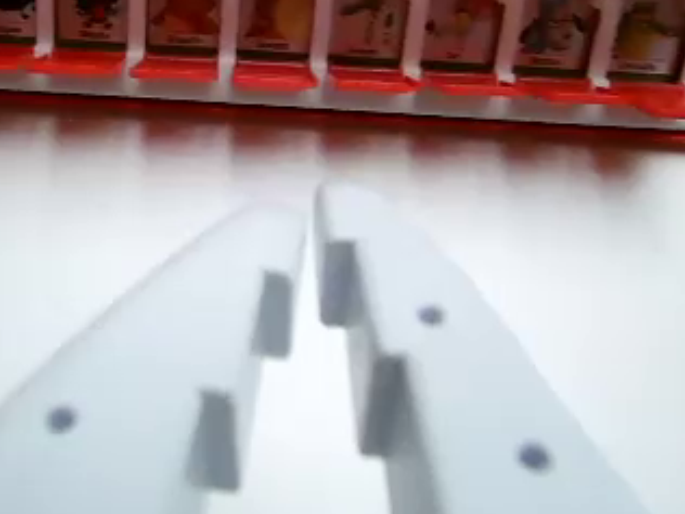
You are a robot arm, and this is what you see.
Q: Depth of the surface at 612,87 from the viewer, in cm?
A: about 26.7 cm
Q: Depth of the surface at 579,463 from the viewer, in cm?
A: about 6.7 cm
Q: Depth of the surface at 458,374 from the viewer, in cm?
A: about 7.4 cm
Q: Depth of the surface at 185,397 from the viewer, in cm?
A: about 6.9 cm
